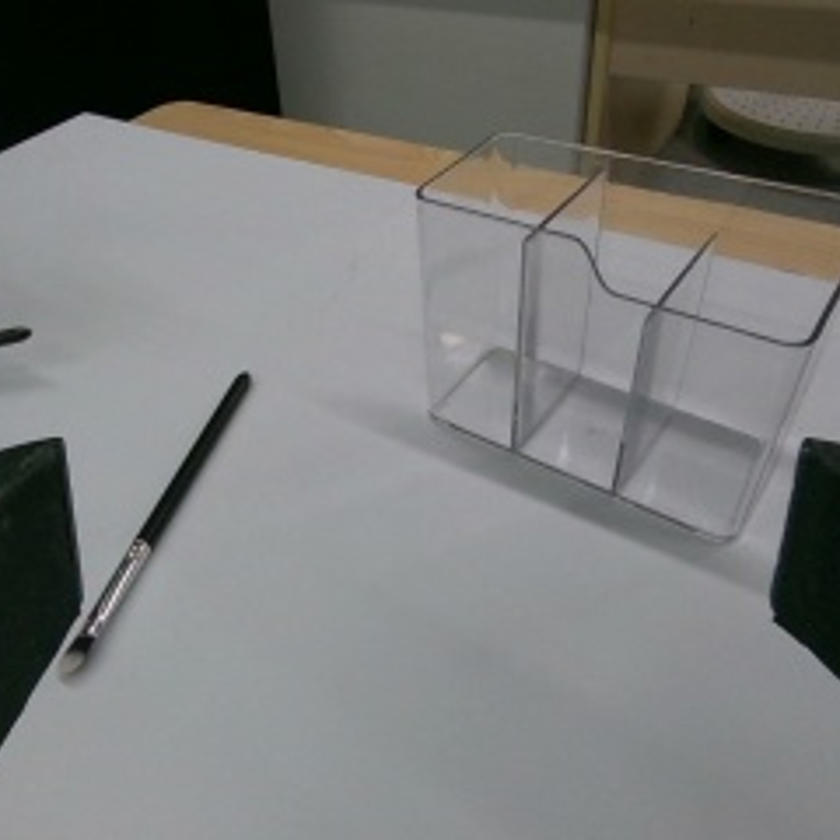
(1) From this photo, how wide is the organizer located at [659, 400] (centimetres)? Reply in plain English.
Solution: Just about 12.6 centimetres.
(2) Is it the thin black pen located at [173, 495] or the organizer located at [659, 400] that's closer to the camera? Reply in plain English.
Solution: That would be the organizer.
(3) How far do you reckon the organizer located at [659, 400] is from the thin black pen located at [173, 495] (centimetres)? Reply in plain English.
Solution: Roughly 18.0 centimetres.
